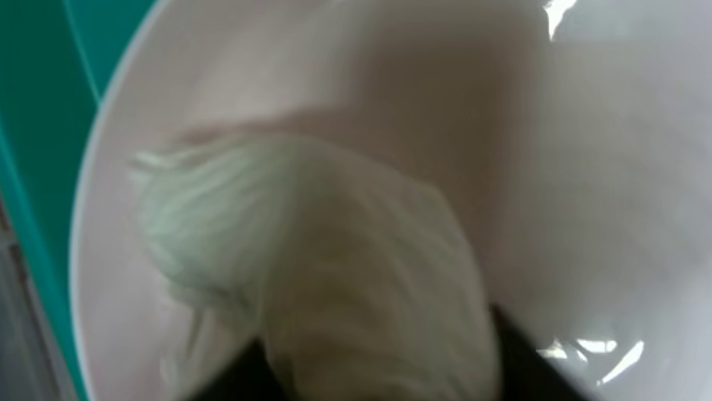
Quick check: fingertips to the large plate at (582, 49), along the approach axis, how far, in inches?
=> ~0.5 inches.
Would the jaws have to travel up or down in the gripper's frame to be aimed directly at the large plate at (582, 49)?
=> Up.
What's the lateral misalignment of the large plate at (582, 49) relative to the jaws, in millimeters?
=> Right by 34 millimeters.
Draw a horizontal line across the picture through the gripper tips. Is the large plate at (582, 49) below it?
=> No.
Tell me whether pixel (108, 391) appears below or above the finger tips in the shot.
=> Below.
